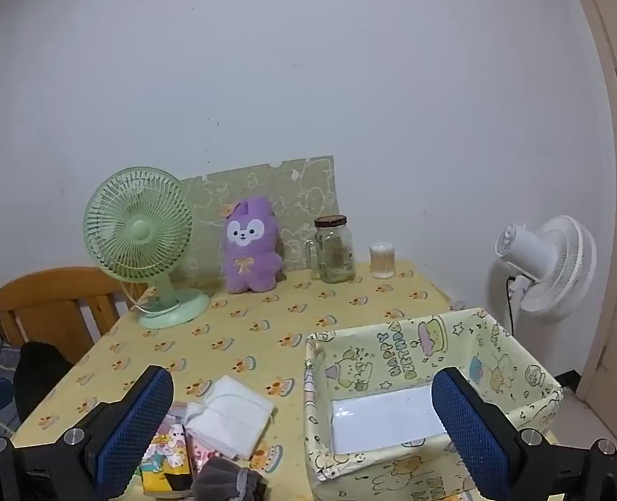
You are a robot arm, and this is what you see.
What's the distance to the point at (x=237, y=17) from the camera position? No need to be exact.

63 cm

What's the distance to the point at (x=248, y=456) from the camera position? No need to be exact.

25 cm

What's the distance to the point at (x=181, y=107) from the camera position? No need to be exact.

69 cm

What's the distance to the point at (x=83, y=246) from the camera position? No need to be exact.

76 cm

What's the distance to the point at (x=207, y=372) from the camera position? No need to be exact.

42 cm

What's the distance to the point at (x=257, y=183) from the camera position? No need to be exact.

75 cm

